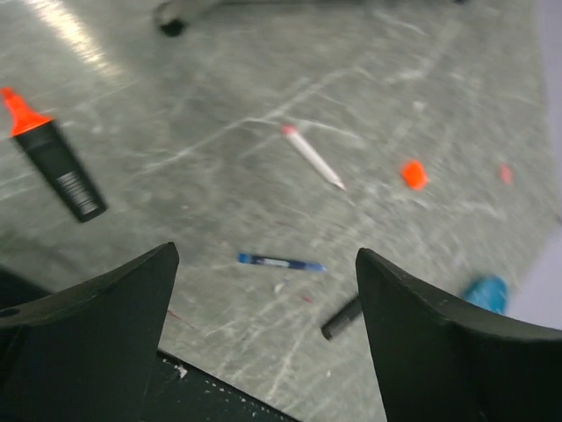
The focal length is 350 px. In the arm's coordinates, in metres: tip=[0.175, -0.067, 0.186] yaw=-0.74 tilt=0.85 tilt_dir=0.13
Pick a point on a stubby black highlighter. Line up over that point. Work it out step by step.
Stubby black highlighter: pixel (36, 132)
Where the gripper would land: (149, 186)
Gap right in the picture ≈ -0.072 m
Gap up in the picture ≈ 0.046 m
Picture right, in the arm's axes = (cos(yaw), sin(yaw)) = (cos(-0.74), sin(-0.74)) = (0.738, -0.674)
Picture up, in the arm's axes = (-sin(yaw), cos(yaw)) = (0.674, 0.738)
Move = gap right * picture right + gap up * picture up = -0.072 * (0.738, -0.674) + 0.046 * (0.674, 0.738) = (-0.022, 0.082) m
Goal = tip + move = (0.175, -0.067) + (-0.022, 0.082) = (0.153, 0.015) m
Length of the move = sqrt((-0.022)^2 + 0.082^2) = 0.085 m
Lined up before the move (within 0.02 m)? 0.085 >= 0.02, so no
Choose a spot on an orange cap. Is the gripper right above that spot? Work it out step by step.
Orange cap: pixel (414, 175)
Where the gripper would land: (149, 186)
Gap right in the picture ≈ 0.354 m
Gap up in the picture ≈ -0.019 m (as if seen from straight overhead; perspective puts the point's pixel above the landing spot)
Picture right, in the arm's axes = (cos(yaw), sin(yaw)) = (cos(-0.74), sin(-0.74)) = (0.738, -0.674)
Picture up, in the arm's axes = (-sin(yaw), cos(yaw)) = (0.674, 0.738)
Move = gap right * picture right + gap up * picture up = 0.354 * (0.738, -0.674) + (-0.019) * (0.674, 0.738) = (0.248, -0.253) m
Goal = tip + move = (0.175, -0.067) + (0.248, -0.253) = (0.423, -0.320) m
Length of the move = sqrt(0.248^2 + (-0.253)^2) = 0.354 m
Lined up (within 0.02 m)? 0.354 >= 0.02, so no
